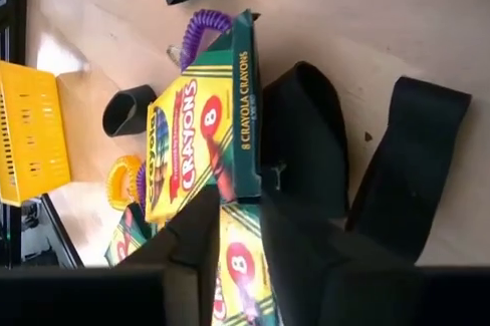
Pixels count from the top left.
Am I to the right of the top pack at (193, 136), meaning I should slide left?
Yes.

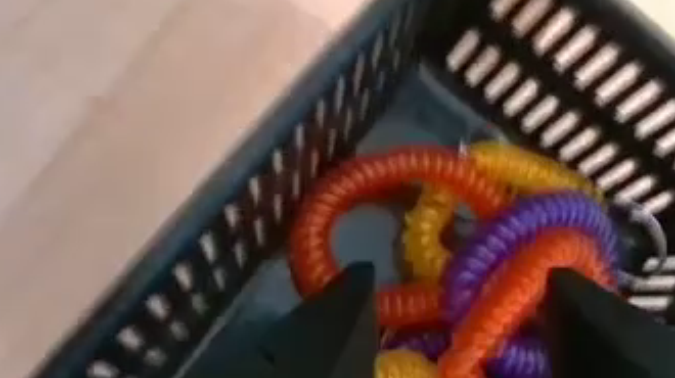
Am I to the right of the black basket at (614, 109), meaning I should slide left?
No.

